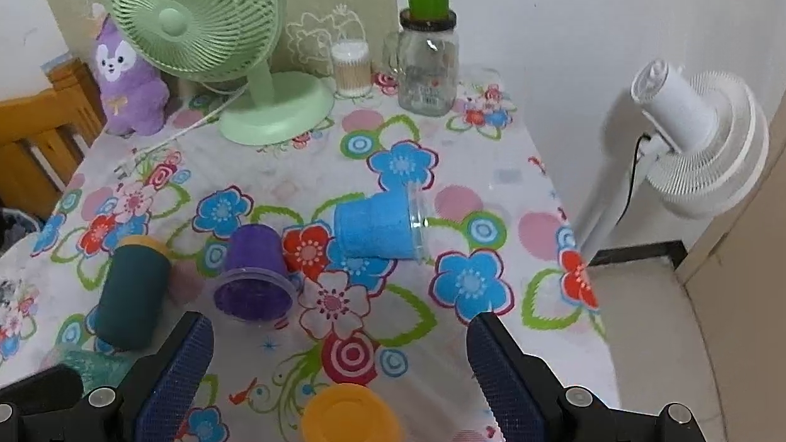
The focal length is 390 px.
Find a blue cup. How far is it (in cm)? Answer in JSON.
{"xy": [383, 225], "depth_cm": 33.3}
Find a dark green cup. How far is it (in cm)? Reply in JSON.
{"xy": [133, 291], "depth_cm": 32.7}
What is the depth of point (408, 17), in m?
0.430
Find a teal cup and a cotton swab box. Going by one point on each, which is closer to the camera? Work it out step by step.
Teal cup: pixel (93, 367), depth ≈ 26.6 cm
Cotton swab box: pixel (352, 68), depth ≈ 53.0 cm
Compare the depths: 26.6 < 53.0
Closer: teal cup
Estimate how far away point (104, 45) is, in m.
0.500
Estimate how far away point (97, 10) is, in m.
0.505
